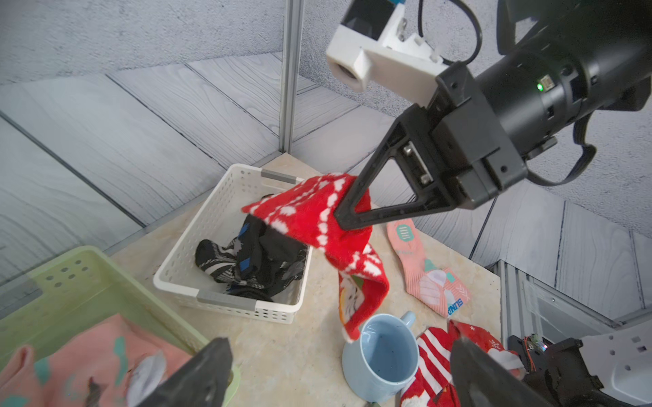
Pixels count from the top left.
How far should the hand move laterally to line up with the blue mug?
A. 7.8 cm left
B. 7.8 cm right
B. 7.8 cm right
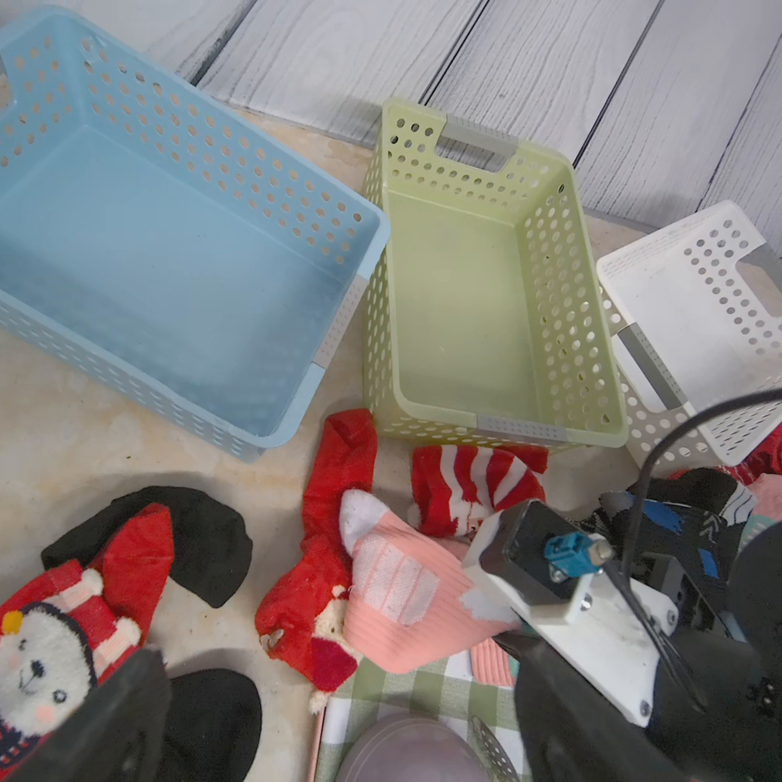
How far should the hand move laterally to line up with the blue basket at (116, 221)?
A. 17.8 cm right
B. 17.8 cm left
B. 17.8 cm left
